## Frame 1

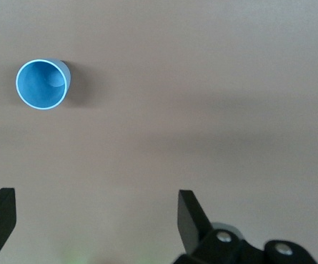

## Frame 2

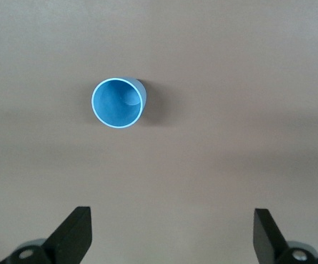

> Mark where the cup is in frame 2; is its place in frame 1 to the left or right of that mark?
left
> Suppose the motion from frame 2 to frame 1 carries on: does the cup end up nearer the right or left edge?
left
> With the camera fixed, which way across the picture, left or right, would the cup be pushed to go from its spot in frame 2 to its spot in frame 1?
left
